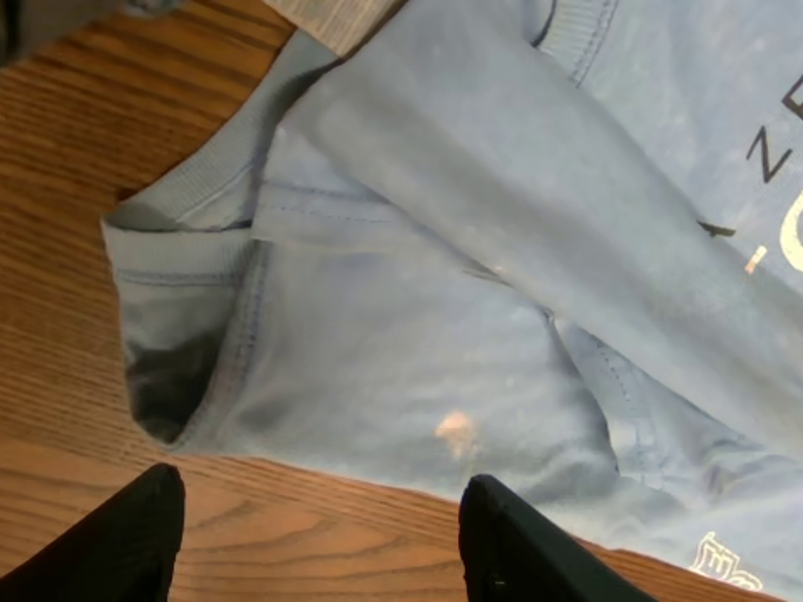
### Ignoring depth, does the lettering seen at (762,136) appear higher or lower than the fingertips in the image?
higher

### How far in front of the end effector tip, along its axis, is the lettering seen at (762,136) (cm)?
around 9.4 cm

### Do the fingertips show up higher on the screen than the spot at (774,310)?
no

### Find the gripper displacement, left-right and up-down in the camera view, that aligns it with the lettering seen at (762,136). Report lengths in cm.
12.9 cm right, then 4.6 cm up

